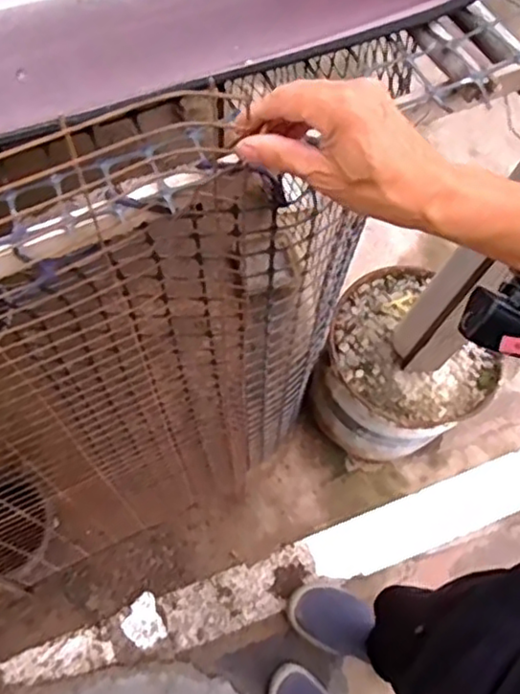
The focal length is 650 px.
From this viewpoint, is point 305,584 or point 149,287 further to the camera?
point 305,584

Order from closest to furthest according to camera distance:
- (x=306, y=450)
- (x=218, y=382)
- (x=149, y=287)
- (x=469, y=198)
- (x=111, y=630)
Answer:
(x=469, y=198)
(x=149, y=287)
(x=218, y=382)
(x=111, y=630)
(x=306, y=450)

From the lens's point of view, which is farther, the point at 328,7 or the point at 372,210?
the point at 328,7

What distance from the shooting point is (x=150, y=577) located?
1.284 metres

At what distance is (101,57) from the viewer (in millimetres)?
454

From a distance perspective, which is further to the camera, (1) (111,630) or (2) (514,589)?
(1) (111,630)

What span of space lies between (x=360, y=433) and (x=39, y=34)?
95.6 centimetres

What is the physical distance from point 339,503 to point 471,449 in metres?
0.320

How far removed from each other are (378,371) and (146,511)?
546 millimetres

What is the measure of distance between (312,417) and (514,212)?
105.9cm

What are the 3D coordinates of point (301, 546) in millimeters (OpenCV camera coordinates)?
(76, 381, 1346)

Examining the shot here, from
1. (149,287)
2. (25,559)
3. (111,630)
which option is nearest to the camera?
(149,287)

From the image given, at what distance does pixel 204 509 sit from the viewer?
135.5 centimetres

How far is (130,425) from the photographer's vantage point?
96.3 centimetres

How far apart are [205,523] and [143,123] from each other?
1002mm

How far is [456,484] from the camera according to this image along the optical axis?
1.417 metres

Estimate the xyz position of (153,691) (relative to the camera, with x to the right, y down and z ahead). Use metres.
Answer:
(-0.193, 0.602, 1.237)

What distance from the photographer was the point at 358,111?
1.194 feet

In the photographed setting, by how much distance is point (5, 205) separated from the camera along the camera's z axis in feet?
1.492

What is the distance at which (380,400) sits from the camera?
1.117 meters

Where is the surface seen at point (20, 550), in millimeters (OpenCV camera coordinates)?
(-394, 330, 1094)

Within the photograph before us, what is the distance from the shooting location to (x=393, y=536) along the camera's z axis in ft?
4.507

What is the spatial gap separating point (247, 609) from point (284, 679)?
0.129 meters
